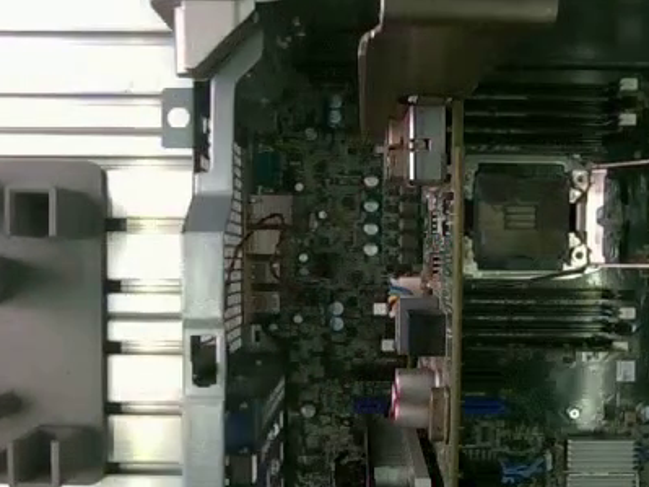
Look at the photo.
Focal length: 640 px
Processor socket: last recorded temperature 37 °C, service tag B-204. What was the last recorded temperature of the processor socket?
The last recorded temperature of the processor socket was 37 °C.

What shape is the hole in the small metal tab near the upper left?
Round

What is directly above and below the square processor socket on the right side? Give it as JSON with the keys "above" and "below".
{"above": "memory slots", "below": "memory slots"}

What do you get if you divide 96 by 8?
Twelve

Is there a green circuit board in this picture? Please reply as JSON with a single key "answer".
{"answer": "yes"}

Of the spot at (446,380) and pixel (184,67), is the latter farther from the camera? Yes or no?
Yes

